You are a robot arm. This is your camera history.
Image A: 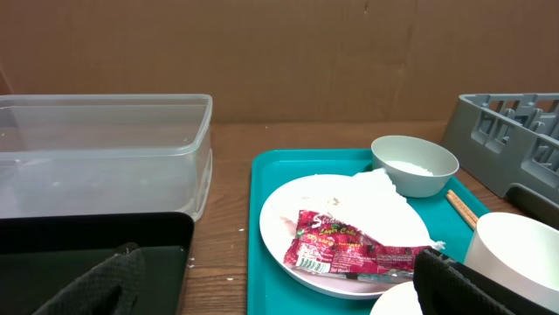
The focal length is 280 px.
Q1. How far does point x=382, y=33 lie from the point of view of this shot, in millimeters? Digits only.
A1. 546

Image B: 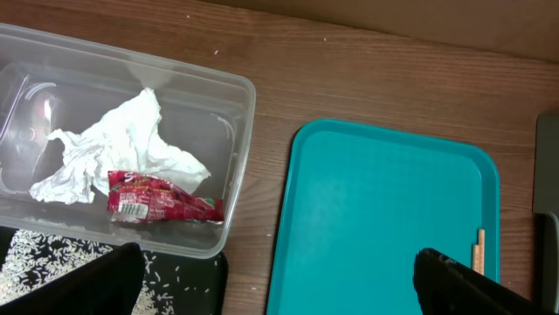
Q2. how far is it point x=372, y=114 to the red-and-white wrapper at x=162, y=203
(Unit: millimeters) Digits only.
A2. 310

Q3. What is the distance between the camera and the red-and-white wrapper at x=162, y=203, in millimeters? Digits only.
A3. 331

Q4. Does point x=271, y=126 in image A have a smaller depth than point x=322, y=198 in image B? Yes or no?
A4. No

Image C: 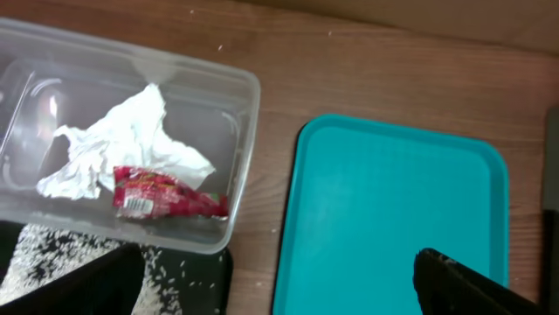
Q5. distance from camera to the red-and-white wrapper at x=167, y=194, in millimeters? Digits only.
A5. 331

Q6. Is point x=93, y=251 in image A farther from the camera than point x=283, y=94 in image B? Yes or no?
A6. No

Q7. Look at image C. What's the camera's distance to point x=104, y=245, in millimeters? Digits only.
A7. 341

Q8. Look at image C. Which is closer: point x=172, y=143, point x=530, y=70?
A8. point x=172, y=143

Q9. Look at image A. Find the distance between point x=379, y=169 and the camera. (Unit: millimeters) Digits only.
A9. 380

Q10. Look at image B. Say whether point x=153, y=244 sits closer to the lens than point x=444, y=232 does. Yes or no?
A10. Yes

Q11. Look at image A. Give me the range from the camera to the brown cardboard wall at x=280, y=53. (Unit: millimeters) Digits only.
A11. 545

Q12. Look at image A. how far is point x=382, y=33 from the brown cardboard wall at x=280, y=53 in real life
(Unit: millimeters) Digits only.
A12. 203

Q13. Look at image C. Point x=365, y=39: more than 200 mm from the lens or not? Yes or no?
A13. Yes

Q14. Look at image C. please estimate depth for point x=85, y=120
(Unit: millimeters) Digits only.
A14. 362

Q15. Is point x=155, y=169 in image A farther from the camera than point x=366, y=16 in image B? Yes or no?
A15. No

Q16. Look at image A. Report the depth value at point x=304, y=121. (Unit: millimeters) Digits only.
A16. 620

